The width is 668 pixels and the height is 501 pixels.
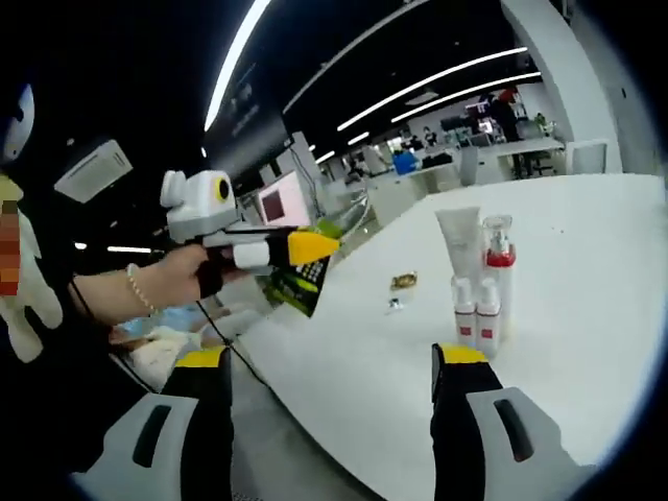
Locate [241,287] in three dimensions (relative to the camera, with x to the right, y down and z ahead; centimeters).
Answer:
(-72.4, 28.9, 168.7)

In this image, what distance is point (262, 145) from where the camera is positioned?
0.671 meters

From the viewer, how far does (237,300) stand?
5.521 ft

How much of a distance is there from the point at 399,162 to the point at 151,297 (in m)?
2.987

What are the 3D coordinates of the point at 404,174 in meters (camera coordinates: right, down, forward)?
(0.980, -1.025, 2.694)

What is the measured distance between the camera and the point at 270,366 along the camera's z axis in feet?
1.352

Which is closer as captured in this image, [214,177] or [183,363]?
[183,363]

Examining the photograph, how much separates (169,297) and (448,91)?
622.2 centimetres

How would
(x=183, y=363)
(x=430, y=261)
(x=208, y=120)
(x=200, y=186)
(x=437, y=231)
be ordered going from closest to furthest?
(x=183, y=363)
(x=200, y=186)
(x=430, y=261)
(x=437, y=231)
(x=208, y=120)

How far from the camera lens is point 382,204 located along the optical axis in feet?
9.939

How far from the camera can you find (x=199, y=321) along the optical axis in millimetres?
1262

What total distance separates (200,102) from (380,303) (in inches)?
118.04

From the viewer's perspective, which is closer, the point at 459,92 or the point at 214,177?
the point at 214,177

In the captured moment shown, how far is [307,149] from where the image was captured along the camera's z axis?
15.361 ft

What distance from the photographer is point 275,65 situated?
6.528 feet

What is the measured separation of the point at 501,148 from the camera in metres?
1.864

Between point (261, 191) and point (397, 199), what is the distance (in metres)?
2.232
